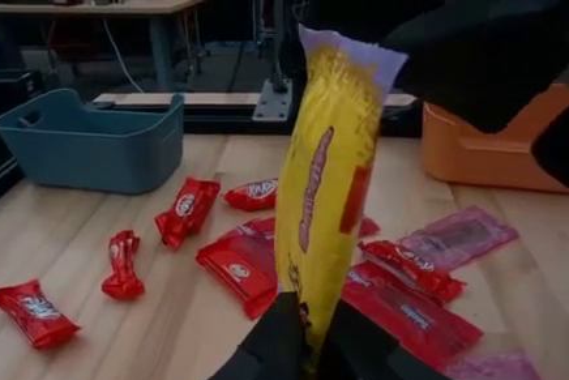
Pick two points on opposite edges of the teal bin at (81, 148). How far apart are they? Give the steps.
Physical size ≈ 20.2 cm
Opposite edges: (1, 137), (182, 145)
Apparent size = sqrt((182 - 1)^2 + (145 - 137)^2) = 181 px
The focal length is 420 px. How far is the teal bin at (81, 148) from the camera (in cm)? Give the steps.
Depth = focal length * physical size / apparent size = 420 * 20.2 / 181 = 46.9 cm
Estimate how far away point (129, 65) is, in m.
2.88
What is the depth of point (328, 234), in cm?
8.3
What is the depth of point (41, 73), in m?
2.20
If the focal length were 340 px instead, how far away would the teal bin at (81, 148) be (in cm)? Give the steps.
Depth = focal length * physical size / apparent size = 340 * 20.2 / 181 = 37.9 cm
